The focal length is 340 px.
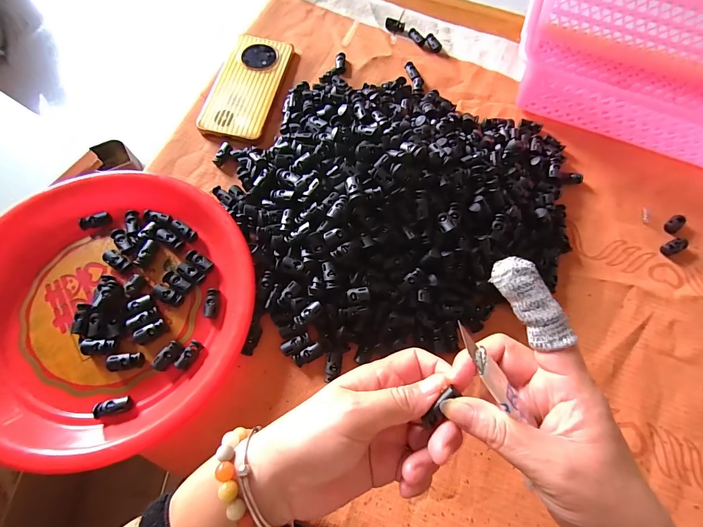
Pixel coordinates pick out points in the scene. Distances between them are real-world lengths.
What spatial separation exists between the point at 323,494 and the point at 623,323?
0.333 metres

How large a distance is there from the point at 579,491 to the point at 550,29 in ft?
1.869

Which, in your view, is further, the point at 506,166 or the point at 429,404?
the point at 506,166

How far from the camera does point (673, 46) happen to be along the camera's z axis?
452 millimetres

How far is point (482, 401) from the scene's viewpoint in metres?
0.189

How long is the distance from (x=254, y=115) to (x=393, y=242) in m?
0.236

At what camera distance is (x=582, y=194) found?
0.393 metres

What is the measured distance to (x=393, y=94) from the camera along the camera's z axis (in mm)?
406

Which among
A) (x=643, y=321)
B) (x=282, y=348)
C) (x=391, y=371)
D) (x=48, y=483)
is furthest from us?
(x=48, y=483)

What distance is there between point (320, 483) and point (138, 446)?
0.169 meters

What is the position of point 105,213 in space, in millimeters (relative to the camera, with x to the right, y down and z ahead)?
(-250, -51, 343)

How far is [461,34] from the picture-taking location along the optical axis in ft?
1.556

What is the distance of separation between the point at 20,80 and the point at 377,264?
1586 millimetres

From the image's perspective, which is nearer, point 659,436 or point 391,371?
point 391,371

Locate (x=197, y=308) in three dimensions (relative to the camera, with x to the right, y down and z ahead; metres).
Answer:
(-0.146, 0.043, 0.322)

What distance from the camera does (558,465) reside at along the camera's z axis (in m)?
0.163

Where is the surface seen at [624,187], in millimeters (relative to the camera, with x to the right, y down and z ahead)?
(325, -90, 403)

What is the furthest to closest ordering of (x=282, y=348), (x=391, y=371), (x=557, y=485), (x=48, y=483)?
(x=48, y=483)
(x=282, y=348)
(x=391, y=371)
(x=557, y=485)

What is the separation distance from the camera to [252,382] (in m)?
0.304

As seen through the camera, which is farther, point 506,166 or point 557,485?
point 506,166

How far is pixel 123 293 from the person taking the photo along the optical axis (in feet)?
1.019

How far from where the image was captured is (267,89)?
41.9cm

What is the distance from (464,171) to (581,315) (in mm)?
190
